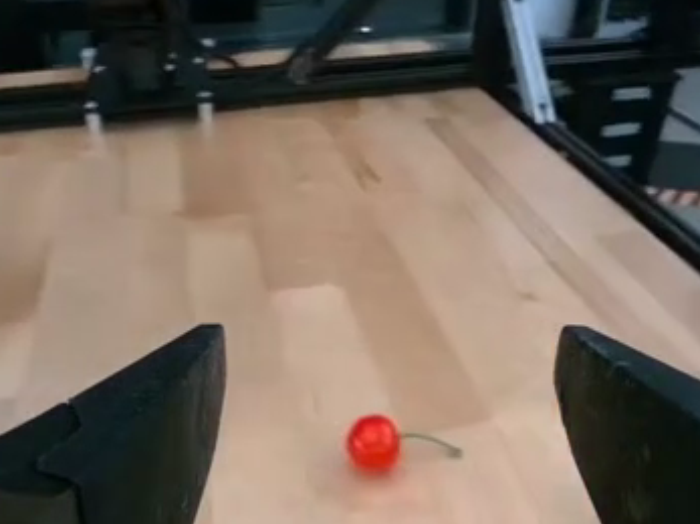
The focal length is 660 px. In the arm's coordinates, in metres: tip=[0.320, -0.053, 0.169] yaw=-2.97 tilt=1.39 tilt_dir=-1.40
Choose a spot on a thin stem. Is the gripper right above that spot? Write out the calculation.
Thin stem: pixel (408, 436)
Where the gripper would land: below the picture
Gap right in the picture ≈ 0.026 m
Gap up in the picture ≈ 0.142 m
Picture right, in the arm's axes = (cos(yaw), sin(yaw)) = (cos(-2.97), sin(-2.97)) = (-0.985, -0.171)
Picture up, in the arm's axes = (-sin(yaw), cos(yaw)) = (0.171, -0.985)
Move = gap right × picture right + gap up × picture up = 0.026 × (-0.985, -0.171) + 0.142 × (0.171, -0.985) = (-0.001, -0.144) m
New position = tip + move = (0.320, -0.053) + (-0.001, -0.144) = (0.319, -0.197) m
Length of the move = √((-0.001)² + (-0.144)²) = 0.144 m
Lined up (within 0.02 m)? 0.144 ≥ 0.02, so no
